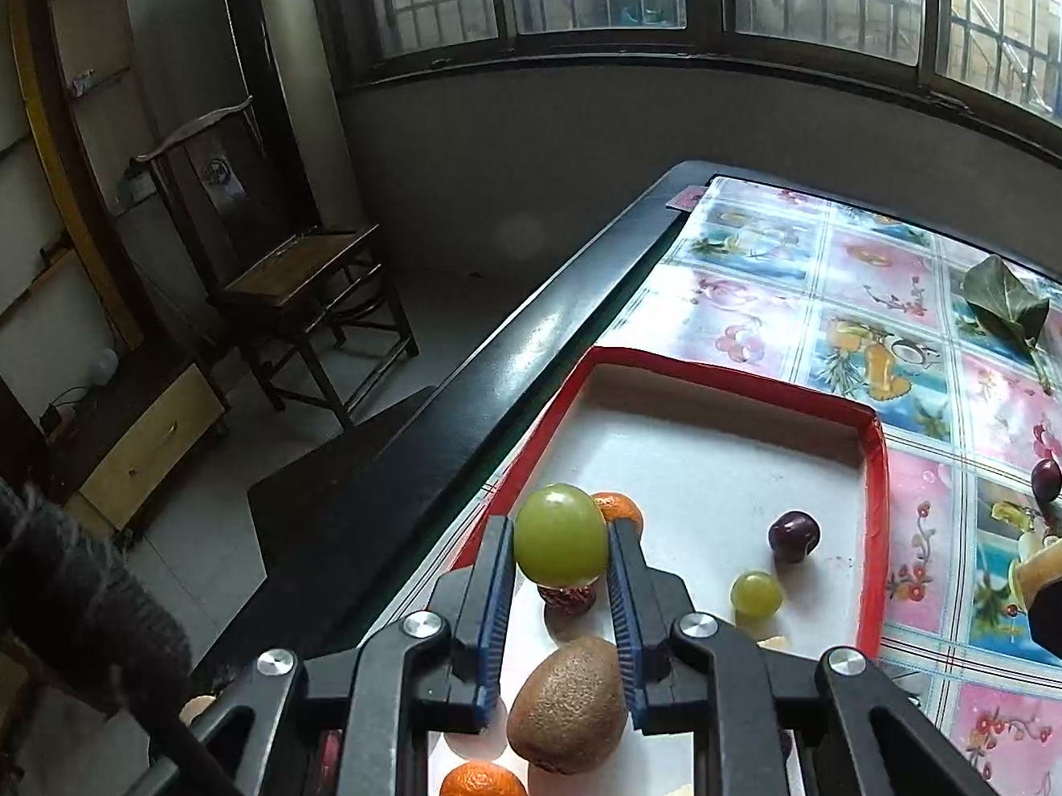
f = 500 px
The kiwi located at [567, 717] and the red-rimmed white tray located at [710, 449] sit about 187 mm from each other.
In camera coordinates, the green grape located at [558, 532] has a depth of 109 mm.
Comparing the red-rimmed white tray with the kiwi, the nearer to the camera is the kiwi.
